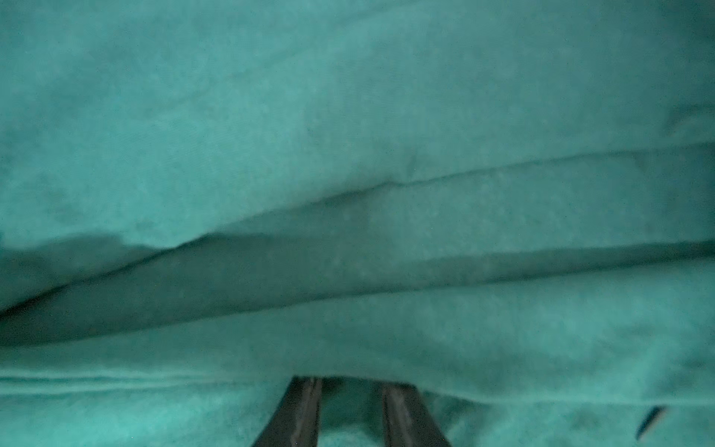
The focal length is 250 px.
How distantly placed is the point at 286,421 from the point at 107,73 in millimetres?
118

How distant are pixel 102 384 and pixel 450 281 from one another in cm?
13.5

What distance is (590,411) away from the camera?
98 millimetres

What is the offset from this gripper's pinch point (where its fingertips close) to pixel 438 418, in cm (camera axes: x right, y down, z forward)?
(3.5, 2.3, 0.5)

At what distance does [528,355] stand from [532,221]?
1.79 inches

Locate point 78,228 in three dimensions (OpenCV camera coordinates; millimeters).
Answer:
(-94, 2, 86)

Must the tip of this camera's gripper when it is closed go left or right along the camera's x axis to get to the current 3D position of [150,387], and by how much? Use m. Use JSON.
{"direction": "left", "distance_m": 0.075}

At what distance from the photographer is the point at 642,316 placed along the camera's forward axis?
8.7 cm

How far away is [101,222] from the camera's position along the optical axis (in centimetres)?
8.6

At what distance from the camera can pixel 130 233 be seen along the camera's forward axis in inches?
3.49

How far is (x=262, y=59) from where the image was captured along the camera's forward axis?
0.090 m

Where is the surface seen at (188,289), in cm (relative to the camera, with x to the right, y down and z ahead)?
(-6.3, 2.5, 9.6)

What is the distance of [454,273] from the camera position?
0.098 meters

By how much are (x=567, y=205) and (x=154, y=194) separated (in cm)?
14.8

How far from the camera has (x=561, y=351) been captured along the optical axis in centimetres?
9.0

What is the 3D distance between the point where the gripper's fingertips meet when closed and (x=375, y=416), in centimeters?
2.5

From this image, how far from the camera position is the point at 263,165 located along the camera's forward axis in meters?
0.089

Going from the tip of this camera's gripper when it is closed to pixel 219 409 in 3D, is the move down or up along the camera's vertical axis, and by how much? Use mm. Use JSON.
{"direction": "down", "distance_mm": 20}

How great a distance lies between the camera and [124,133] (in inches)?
3.40

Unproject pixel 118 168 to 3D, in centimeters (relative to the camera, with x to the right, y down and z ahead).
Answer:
(-8.0, -1.7, 8.6)

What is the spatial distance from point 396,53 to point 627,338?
125mm

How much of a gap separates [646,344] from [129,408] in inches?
7.44
